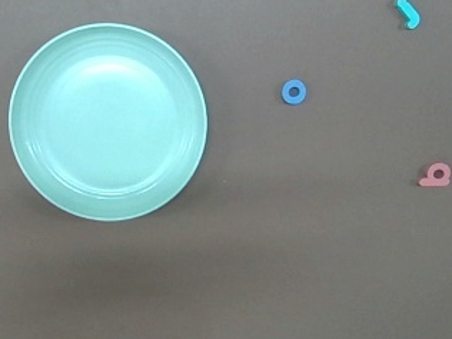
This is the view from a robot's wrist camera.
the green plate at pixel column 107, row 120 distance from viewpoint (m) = 0.574
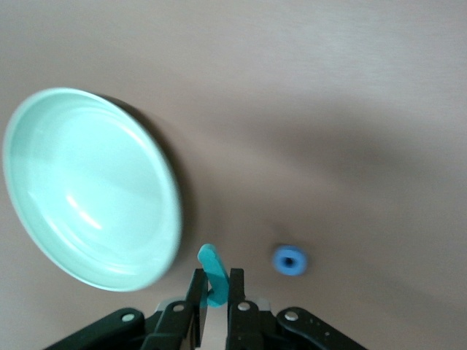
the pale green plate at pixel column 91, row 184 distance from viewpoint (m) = 0.285
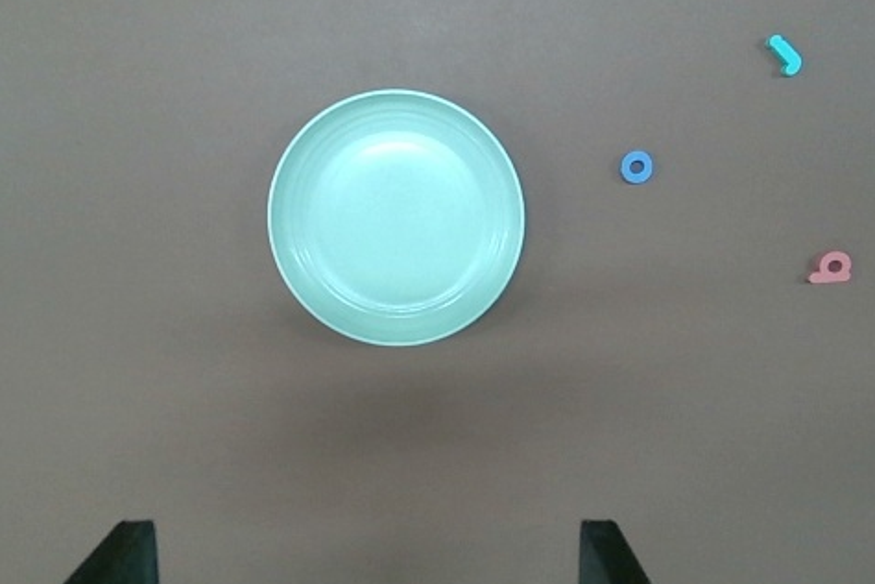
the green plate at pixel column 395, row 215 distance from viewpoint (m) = 0.571
